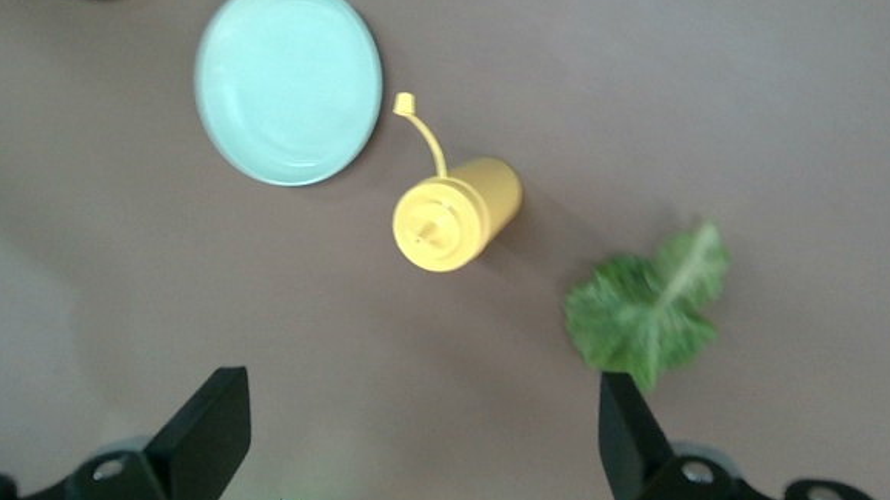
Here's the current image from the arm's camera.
the leaf at (636, 320) separation from fingertips (cm): 37.9
